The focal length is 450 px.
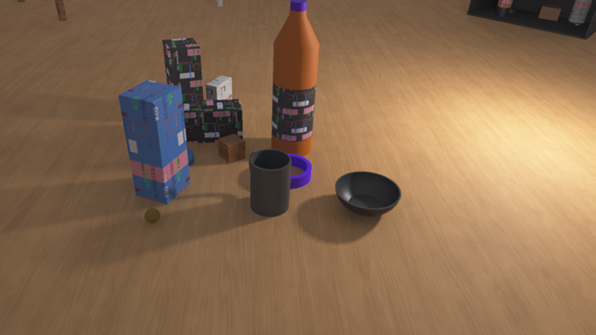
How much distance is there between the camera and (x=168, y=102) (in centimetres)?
72.2

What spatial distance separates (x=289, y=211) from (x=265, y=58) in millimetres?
813

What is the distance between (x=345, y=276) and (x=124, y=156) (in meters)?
0.530

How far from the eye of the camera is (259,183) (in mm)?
745

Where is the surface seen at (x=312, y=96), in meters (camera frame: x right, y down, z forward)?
(0.030, -0.142, 0.897)

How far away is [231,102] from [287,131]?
0.166 metres

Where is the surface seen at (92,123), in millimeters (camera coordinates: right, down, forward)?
(-474, -101, 1032)

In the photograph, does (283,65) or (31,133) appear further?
(31,133)

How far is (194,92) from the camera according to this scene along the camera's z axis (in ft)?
3.378

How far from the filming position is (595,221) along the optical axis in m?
0.817

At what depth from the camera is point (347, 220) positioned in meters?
0.782

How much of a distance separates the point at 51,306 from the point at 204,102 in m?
0.528

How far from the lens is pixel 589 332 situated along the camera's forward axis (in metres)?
0.606

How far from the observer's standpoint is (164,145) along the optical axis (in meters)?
0.740

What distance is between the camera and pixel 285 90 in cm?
87.0

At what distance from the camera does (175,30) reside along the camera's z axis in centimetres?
168.7

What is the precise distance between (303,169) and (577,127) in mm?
757

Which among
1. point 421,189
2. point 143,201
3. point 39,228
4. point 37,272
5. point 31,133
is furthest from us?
point 31,133

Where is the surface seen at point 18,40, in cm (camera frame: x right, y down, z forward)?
(-93.5, -42.4, 149.9)

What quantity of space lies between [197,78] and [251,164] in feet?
1.205

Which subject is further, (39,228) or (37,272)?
(39,228)

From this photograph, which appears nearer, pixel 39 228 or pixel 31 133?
pixel 39 228

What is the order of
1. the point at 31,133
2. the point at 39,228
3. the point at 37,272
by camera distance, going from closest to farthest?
the point at 37,272, the point at 39,228, the point at 31,133
